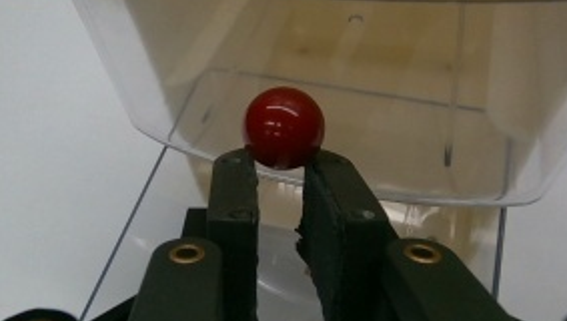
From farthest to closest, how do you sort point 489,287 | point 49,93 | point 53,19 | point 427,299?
point 53,19
point 49,93
point 489,287
point 427,299

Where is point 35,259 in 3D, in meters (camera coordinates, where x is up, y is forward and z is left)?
(-0.056, 0.232, 0.139)

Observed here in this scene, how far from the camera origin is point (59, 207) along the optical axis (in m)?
0.253

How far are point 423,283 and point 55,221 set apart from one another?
0.239 metres

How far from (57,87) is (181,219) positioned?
0.172 metres

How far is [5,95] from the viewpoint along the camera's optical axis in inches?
12.80

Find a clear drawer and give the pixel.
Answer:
[361,49]

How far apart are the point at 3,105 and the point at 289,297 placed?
0.878 ft

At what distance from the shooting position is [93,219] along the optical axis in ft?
0.804

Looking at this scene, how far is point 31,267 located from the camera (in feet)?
0.751

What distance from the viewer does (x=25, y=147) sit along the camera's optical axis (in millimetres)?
286

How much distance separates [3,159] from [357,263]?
0.290 metres

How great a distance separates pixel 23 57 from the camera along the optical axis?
0.355 m

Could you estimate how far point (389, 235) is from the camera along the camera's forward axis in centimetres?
7.8

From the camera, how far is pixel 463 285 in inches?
2.65

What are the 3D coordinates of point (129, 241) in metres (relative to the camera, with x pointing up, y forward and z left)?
(-0.045, 0.234, 0.085)

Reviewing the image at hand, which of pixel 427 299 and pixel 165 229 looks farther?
pixel 165 229

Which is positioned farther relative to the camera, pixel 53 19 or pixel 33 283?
pixel 53 19
